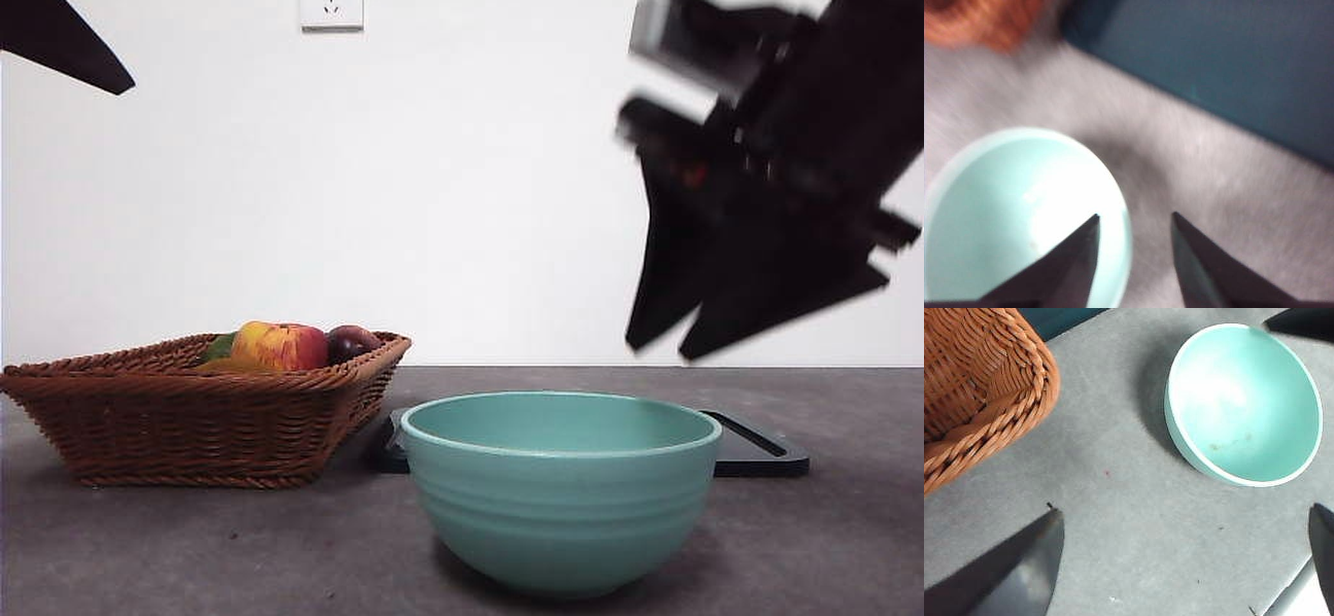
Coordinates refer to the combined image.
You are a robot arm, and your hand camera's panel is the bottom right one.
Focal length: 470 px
**Question:** how much do we shift the wrist sideways to center the fingers on the wicker basket at pixel <953, 336>
**Answer:** The arm's lateral step to align the jaws with the wicker basket at pixel <953, 336> is 15 centimeters left.

**Question:** How far past the fingertips, in the pointing direction, is the teal bowl at pixel <1246, 408>?
**Answer:** Ignoring sideways offset, the teal bowl at pixel <1246, 408> is ahead of the fingertips along the approach axis by 26 centimeters.

**Question:** What's the lateral misalignment of the teal bowl at pixel <1246, 408> relative to the jaws?
**Answer:** Taken left-right from the claw, the teal bowl at pixel <1246, 408> is located 5 centimeters right.

**Question:** How far ahead of the fingertips, in the direction they point, is the wicker basket at pixel <953, 336>?
**Answer:** In the pointing direction, the distance still to close between the jaws and the wicker basket at pixel <953, 336> is 19 centimeters.

